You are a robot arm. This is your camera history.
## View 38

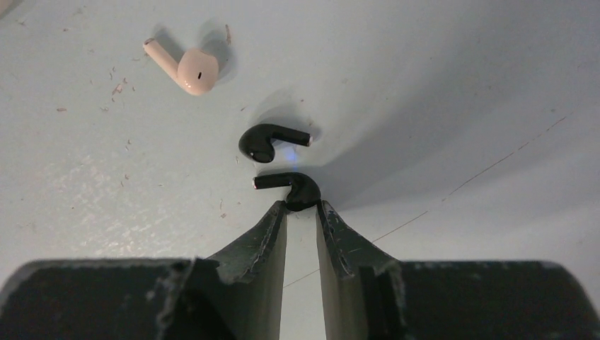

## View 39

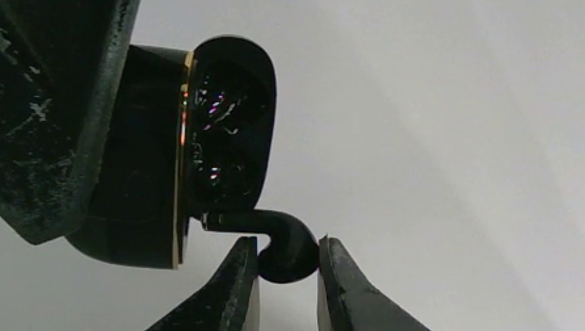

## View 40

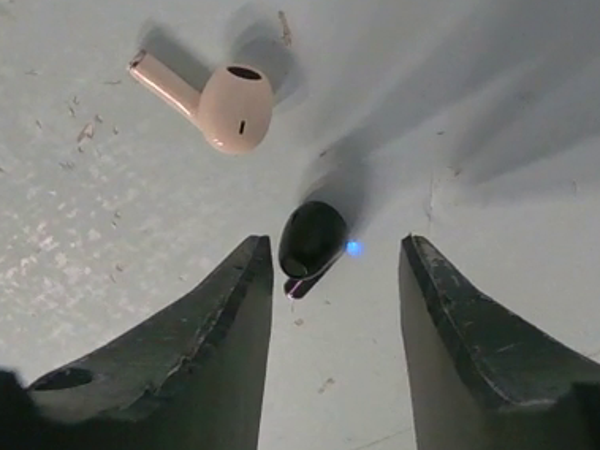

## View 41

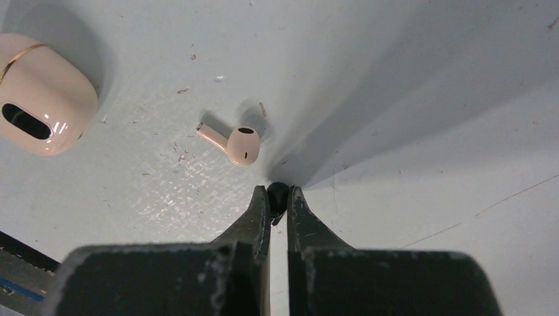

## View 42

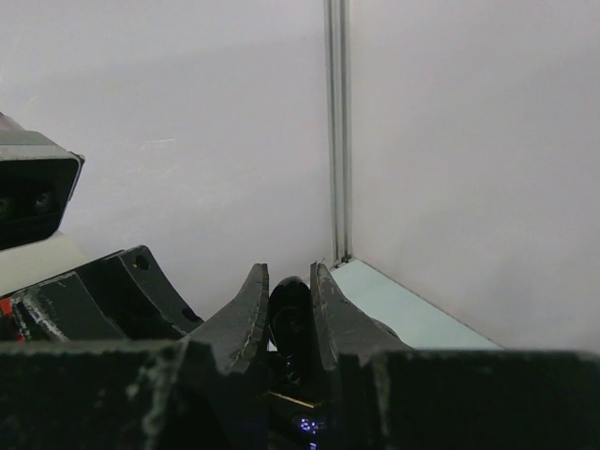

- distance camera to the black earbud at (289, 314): 13.5 cm
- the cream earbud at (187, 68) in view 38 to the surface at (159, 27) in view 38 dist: 2.4 cm
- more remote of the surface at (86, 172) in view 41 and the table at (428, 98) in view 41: the surface at (86, 172) in view 41
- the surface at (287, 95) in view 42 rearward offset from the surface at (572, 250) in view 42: 18.3 cm
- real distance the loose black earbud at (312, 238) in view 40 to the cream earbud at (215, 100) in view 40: 4.0 cm
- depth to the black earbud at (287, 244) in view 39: 14.1 cm
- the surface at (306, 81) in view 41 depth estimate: 11.8 cm
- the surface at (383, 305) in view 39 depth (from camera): 9.5 cm
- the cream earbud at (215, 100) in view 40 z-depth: 13.7 cm
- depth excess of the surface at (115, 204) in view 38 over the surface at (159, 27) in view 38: 3.0 cm
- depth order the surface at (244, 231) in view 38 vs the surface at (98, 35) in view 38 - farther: the surface at (244, 231) in view 38
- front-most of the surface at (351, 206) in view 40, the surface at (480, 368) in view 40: the surface at (480, 368) in view 40
